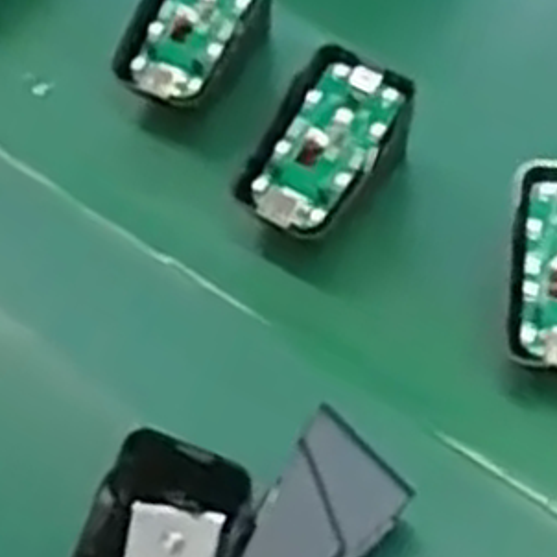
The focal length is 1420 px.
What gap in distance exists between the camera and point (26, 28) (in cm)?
59.8

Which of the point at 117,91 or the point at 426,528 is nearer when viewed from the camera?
the point at 426,528

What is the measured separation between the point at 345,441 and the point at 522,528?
6.9cm

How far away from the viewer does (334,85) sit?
0.510 m

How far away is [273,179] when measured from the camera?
1.670 feet

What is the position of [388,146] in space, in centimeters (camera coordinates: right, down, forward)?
(4.0, -4.8, 51.6)

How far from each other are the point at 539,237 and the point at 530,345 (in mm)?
38

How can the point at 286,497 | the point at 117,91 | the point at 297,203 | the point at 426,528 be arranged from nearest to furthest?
the point at 286,497 → the point at 426,528 → the point at 297,203 → the point at 117,91

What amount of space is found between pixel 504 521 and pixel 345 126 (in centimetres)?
15.3

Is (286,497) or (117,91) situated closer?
(286,497)

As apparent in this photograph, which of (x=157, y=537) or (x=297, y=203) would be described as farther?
(x=297, y=203)

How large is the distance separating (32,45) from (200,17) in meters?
0.087

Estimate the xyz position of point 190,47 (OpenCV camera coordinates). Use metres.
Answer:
(-0.033, -0.088, 0.543)

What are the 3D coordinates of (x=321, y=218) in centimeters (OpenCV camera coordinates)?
(1.5, -2.1, 50.0)

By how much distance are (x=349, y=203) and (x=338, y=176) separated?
0.052 feet

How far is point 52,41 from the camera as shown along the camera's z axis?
59.3cm

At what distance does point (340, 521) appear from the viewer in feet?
1.319

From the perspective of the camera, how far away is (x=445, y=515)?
440 millimetres

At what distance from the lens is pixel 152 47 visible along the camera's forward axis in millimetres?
548

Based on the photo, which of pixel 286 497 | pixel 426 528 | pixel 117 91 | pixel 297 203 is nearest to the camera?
pixel 286 497

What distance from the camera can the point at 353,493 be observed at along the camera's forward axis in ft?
1.333

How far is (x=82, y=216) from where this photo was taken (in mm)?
537
